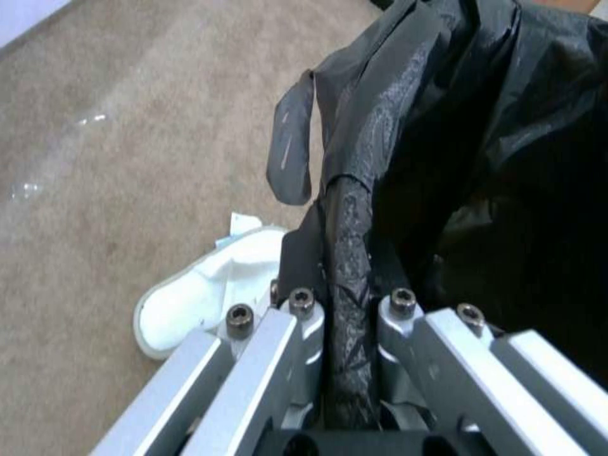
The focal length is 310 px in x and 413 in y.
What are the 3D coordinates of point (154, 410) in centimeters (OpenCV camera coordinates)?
(-3.1, 2.9, 6.3)

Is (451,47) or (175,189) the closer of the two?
(451,47)

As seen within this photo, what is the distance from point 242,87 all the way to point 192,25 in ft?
0.583

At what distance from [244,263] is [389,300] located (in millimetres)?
409

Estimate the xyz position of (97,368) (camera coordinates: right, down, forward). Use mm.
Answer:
(-267, 136, 390)

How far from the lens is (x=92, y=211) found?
1.532 feet

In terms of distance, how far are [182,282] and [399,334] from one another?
426 mm

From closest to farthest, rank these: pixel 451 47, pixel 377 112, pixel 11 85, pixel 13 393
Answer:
pixel 377 112, pixel 451 47, pixel 13 393, pixel 11 85

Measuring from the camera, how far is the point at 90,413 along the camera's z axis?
1.210 ft

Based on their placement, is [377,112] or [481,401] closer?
[481,401]

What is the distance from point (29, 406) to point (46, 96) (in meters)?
0.381

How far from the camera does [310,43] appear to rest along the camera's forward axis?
2.969 feet

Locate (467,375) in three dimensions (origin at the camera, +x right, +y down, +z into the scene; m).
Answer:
(0.035, 0.024, 0.066)

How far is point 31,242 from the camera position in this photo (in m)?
0.419

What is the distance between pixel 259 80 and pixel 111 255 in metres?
0.455

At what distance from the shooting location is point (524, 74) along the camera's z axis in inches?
6.05

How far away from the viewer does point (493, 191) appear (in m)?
0.182

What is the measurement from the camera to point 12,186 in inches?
17.30

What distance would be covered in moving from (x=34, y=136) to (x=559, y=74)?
2.127ft

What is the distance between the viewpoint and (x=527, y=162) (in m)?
0.172

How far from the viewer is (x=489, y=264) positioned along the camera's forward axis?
0.653 feet

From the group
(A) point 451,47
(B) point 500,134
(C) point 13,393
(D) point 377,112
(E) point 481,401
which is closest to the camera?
(E) point 481,401

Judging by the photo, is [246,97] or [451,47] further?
[246,97]
